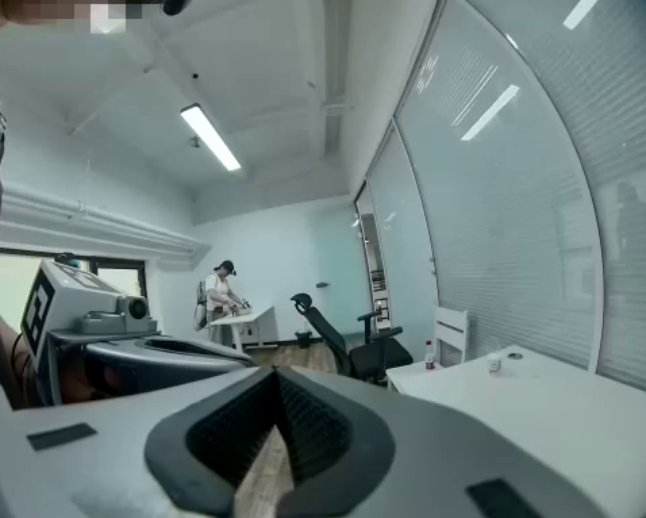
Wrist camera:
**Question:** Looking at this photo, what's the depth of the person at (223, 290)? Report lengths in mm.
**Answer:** Around 2392 millimeters.

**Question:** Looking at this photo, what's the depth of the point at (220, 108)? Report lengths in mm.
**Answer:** Around 2074 millimeters.

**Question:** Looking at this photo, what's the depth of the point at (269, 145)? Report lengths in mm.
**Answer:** Around 3136 millimeters.

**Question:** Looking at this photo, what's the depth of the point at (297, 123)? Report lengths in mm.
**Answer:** Around 2806 millimeters.

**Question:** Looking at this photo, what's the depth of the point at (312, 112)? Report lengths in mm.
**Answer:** Around 2510 millimeters.

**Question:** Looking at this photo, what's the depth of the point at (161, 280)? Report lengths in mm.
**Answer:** Around 2533 millimeters.

